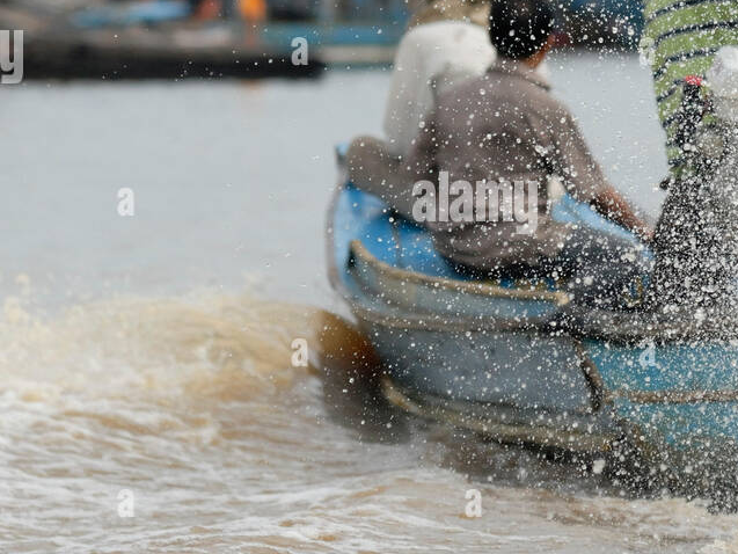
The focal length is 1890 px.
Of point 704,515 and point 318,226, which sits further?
point 318,226

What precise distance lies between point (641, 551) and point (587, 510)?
566 mm

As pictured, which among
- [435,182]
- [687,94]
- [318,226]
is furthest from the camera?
[318,226]

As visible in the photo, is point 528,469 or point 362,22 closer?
point 528,469

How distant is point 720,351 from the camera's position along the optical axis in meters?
6.59

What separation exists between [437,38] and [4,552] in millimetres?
3210

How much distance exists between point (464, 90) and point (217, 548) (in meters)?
2.09

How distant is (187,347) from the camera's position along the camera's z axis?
32.6 feet

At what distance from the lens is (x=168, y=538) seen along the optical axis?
6716 mm

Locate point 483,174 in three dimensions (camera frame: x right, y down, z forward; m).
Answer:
(0.45, -0.40, 7.35)

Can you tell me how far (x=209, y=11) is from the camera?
4736cm

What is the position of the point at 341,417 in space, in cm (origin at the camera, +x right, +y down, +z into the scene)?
(-13, 67, 905)

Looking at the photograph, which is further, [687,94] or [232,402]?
[232,402]

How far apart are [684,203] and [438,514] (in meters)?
1.47

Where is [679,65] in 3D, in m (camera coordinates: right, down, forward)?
(1.11, -0.76, 6.70)

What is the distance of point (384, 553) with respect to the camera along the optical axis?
6408 millimetres

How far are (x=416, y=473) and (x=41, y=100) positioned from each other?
88.7ft

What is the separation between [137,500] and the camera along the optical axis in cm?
740

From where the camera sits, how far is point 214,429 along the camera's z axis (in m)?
8.66

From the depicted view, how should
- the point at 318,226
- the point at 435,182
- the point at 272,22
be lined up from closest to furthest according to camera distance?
the point at 435,182, the point at 318,226, the point at 272,22

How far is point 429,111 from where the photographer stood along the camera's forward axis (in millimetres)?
8148

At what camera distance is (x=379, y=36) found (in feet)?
146

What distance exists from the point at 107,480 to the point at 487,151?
6.68 ft
